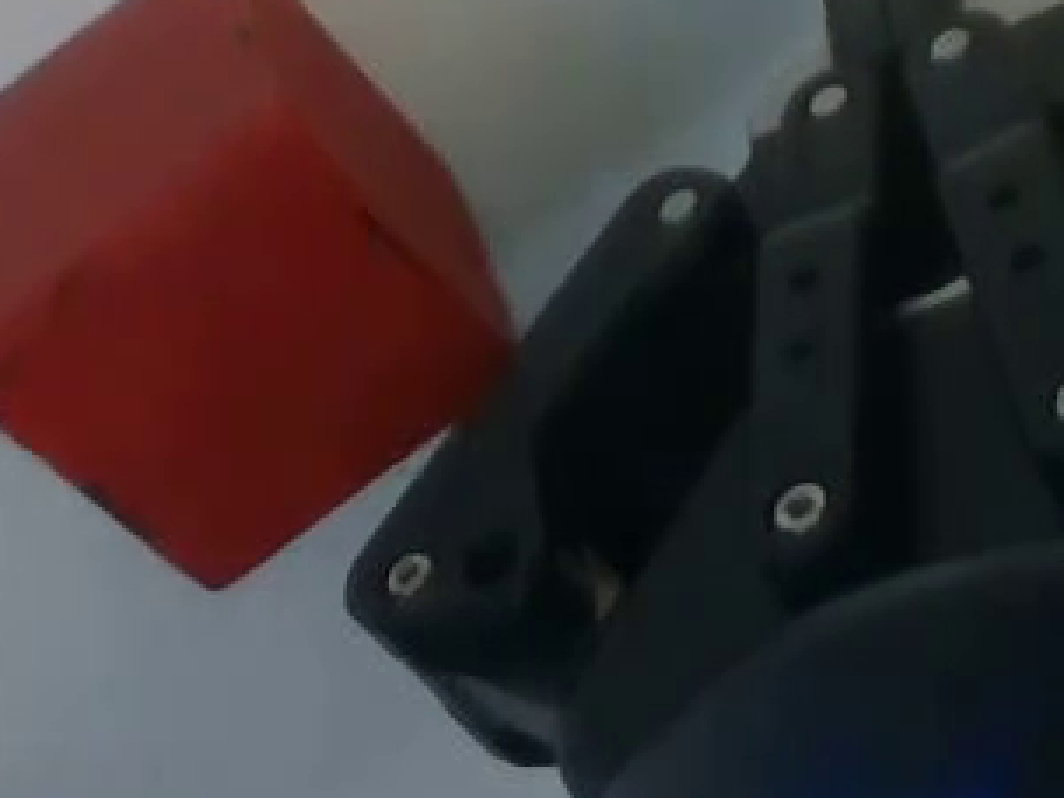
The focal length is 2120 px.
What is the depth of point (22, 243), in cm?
24.0
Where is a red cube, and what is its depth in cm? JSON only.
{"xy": [208, 278], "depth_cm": 23.5}
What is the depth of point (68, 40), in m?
0.269
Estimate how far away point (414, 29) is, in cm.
28.3
